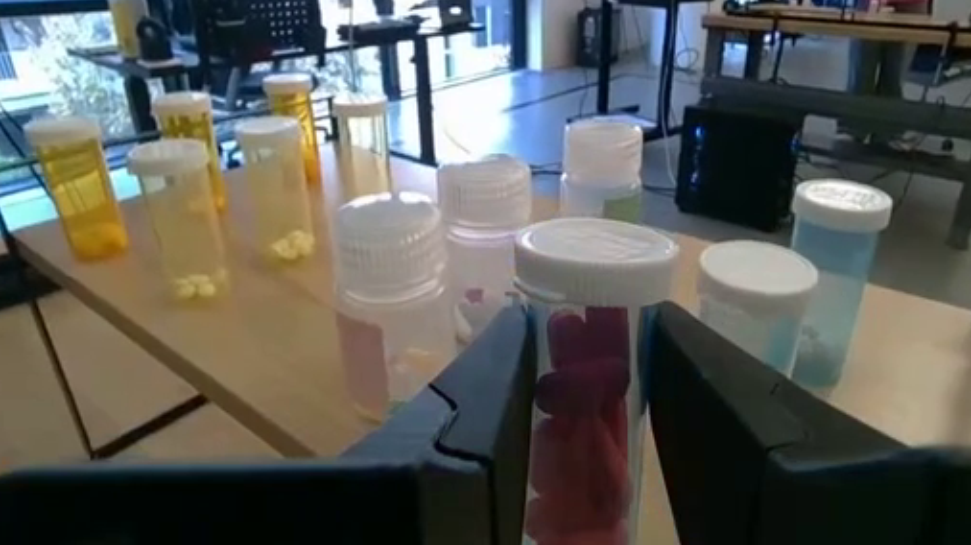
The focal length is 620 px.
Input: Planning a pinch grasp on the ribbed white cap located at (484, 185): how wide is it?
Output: Looks like 3.0 cm.
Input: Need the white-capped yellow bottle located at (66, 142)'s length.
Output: My estimate is 6.4 cm.
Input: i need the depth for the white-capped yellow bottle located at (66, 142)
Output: That's 25.5 cm.
